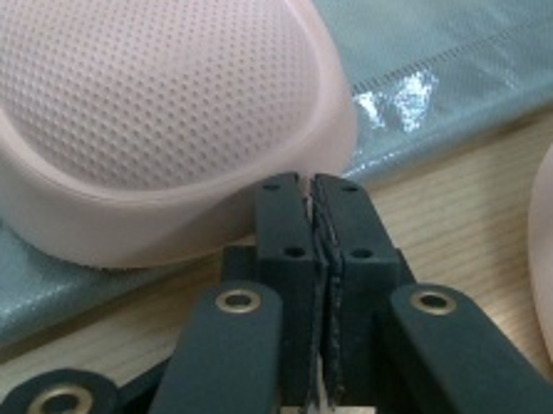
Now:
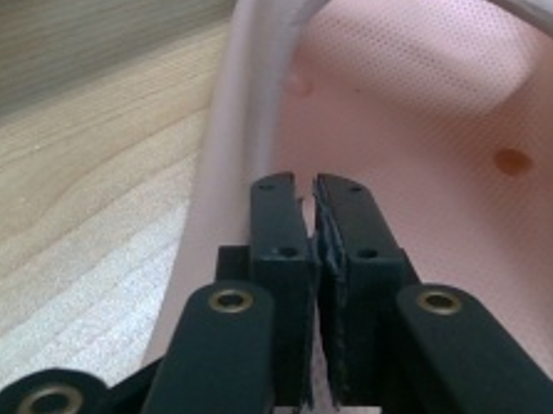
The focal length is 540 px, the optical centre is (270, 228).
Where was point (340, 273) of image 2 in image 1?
on the gripper
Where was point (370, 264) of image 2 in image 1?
on the gripper
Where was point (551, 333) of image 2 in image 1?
out of view
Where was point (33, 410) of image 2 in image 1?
on the gripper
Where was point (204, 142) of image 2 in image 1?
out of view
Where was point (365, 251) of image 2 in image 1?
on the gripper
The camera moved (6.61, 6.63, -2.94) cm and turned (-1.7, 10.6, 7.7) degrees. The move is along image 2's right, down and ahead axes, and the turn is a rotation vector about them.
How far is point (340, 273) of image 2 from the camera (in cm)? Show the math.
In image 1: it moves with the camera, so can't triangulate
Depth ≈ 8.3 cm
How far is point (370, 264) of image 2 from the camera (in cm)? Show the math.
In image 1: it moves with the camera, so can't triangulate
Depth ≈ 8.1 cm
